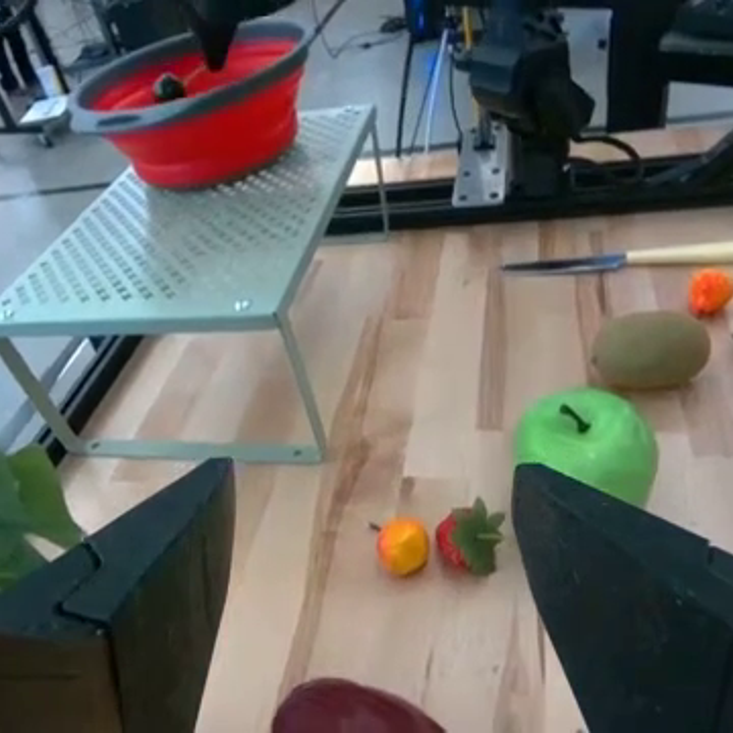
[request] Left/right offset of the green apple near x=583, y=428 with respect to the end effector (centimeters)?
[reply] I'd say 13.1 cm right.
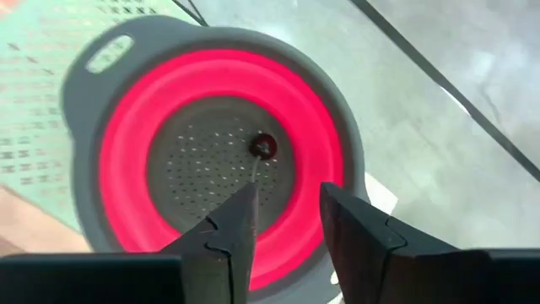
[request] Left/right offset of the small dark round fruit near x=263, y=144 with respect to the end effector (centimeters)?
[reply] I'd say 1.6 cm left.
